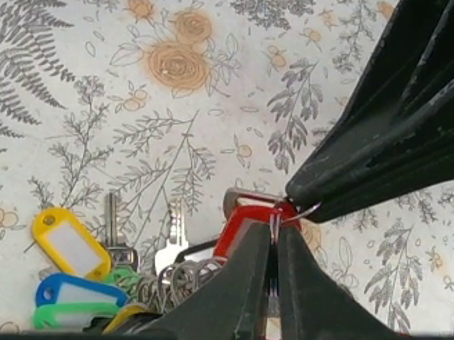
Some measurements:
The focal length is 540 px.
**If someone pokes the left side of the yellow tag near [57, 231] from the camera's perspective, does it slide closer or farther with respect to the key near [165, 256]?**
Closer.

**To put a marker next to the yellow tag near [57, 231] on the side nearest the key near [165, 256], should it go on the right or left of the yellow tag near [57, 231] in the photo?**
Right.

